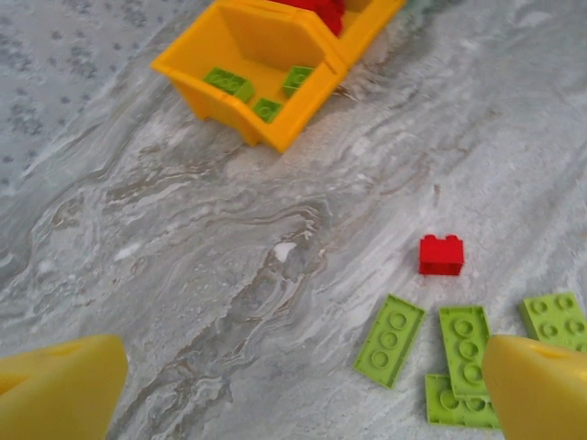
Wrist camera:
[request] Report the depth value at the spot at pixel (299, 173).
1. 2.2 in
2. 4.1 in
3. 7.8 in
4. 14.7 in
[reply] 4
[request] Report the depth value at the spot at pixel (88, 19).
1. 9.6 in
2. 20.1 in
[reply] 2
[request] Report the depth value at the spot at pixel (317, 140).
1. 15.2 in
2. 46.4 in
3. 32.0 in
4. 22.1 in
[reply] 1
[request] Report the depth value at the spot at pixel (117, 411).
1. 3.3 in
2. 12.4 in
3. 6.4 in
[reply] 2
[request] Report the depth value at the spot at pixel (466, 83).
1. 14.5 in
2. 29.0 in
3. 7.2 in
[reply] 1
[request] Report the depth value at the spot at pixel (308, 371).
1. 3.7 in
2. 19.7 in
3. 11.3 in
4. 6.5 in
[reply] 3
